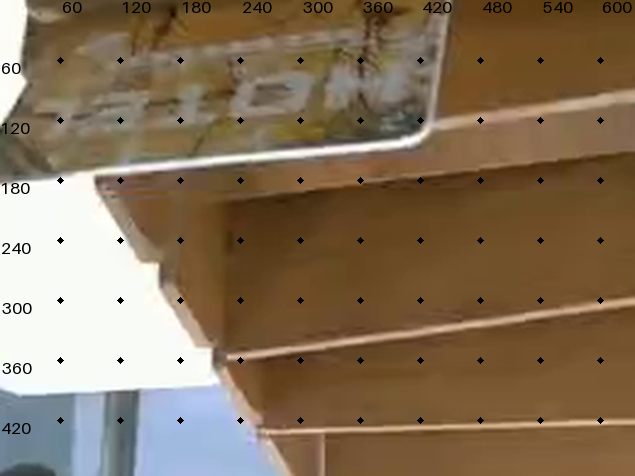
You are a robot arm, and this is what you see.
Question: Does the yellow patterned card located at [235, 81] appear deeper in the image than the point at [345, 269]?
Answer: No

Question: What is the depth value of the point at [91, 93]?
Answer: 0.131 meters

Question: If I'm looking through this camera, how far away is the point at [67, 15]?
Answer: 0.149 meters

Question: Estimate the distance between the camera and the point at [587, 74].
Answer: 0.150 meters

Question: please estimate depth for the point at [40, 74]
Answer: 0.138 meters

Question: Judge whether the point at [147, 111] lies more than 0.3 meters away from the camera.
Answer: No

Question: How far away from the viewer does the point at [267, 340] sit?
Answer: 0.204 meters

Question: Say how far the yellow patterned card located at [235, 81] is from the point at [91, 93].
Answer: 0.019 meters

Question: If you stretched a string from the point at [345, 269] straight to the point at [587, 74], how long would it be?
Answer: 0.067 meters

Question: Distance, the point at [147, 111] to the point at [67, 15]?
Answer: 0.033 meters

